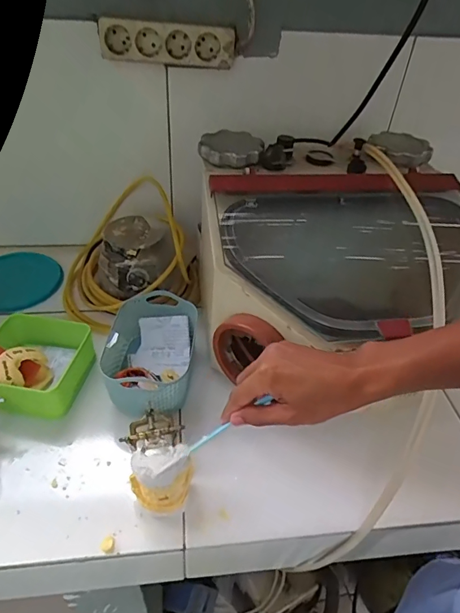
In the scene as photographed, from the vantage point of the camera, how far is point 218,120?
847 millimetres

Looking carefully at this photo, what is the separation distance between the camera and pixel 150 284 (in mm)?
731

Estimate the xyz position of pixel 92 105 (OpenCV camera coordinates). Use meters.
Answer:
(-0.282, -0.413, 0.884)

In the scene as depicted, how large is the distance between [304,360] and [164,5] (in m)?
0.583

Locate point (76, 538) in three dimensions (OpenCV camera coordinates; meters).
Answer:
(-0.168, 0.254, 0.472)

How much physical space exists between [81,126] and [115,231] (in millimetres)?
325

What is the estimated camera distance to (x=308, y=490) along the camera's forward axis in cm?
52.3

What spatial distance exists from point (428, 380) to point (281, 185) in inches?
12.85

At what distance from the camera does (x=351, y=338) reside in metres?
0.479

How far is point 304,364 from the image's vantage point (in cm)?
38.4

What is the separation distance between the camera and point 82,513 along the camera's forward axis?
0.492 metres

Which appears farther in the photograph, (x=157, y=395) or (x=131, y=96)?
(x=131, y=96)

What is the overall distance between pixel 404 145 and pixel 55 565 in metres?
0.759

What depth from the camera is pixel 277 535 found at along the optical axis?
0.493 meters

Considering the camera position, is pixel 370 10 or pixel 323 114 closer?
pixel 370 10

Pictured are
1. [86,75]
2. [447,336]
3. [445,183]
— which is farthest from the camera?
[86,75]

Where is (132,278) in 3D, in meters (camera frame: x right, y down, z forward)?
(-0.163, -0.047, 0.720)

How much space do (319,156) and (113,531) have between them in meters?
0.593

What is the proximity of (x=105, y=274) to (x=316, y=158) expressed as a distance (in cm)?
39.3

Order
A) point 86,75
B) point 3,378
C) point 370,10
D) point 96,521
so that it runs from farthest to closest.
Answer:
1. point 86,75
2. point 370,10
3. point 3,378
4. point 96,521

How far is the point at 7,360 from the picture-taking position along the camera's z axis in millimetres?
576

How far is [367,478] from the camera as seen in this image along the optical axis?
521 mm

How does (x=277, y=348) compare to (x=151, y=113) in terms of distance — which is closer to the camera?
(x=277, y=348)
